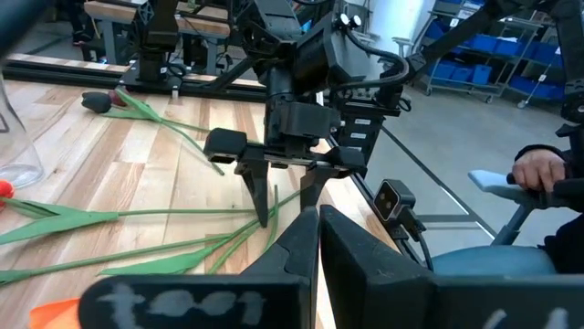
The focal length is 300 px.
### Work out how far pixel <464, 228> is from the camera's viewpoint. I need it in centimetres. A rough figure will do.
186 centimetres

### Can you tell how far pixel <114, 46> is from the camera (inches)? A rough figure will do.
67 inches

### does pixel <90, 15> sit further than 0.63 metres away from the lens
Yes

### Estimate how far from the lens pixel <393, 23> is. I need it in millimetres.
3914 millimetres

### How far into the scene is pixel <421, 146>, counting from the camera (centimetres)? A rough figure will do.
286 centimetres

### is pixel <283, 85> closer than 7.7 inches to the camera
No

